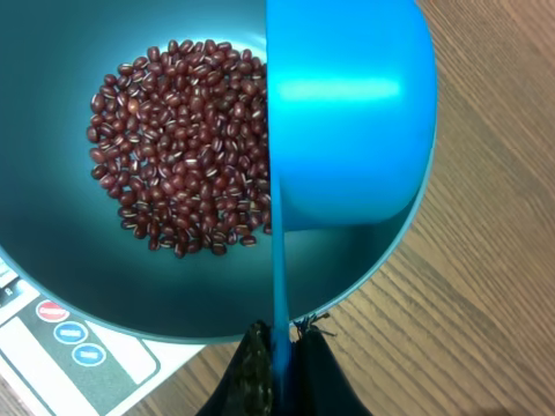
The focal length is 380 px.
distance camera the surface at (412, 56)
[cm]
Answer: The camera is 9.3 cm from the surface at (412, 56).
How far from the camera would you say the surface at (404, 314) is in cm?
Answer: It's roughly 23.8 cm from the lens.
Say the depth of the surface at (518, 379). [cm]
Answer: Close to 24.5 cm.
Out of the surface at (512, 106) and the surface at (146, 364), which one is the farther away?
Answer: The farther one is the surface at (512, 106).
